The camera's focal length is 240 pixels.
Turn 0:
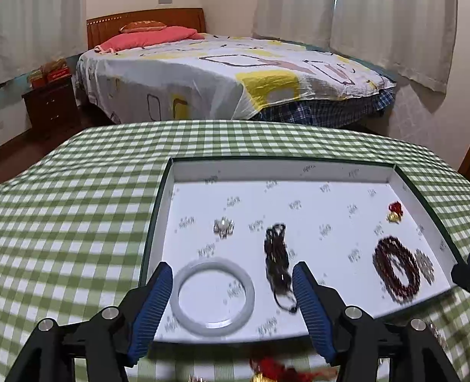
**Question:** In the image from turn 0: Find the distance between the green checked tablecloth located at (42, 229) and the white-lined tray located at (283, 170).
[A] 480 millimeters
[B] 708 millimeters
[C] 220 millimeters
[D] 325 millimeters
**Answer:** D

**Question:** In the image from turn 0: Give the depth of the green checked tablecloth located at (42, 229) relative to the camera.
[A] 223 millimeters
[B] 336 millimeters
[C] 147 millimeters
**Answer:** A

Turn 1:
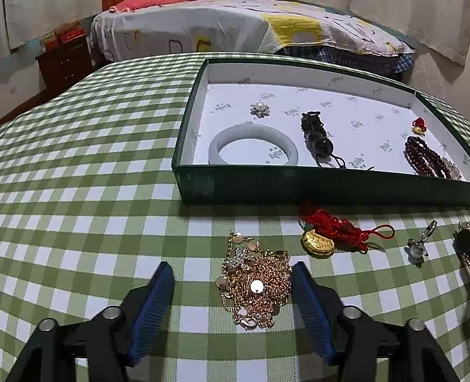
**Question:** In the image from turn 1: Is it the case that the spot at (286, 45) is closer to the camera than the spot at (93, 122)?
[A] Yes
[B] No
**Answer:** B

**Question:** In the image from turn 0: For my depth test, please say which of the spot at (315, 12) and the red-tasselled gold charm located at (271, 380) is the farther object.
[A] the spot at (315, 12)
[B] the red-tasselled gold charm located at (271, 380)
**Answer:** A

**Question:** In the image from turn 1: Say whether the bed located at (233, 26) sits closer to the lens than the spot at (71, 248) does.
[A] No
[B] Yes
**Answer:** A

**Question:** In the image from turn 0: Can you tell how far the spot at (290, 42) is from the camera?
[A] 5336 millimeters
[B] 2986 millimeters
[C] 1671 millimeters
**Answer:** C

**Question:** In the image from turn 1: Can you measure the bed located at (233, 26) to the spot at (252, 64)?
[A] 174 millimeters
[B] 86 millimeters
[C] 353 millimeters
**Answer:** C

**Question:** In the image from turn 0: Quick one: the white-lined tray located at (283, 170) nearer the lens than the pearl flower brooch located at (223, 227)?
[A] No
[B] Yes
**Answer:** A

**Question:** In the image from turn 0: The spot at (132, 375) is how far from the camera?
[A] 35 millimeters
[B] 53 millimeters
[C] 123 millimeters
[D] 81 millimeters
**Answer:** C

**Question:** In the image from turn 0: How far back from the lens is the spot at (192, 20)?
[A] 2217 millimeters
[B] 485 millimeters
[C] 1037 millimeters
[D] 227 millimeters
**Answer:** A

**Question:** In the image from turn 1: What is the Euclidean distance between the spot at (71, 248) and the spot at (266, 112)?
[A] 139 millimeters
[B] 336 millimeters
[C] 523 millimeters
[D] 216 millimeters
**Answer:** D

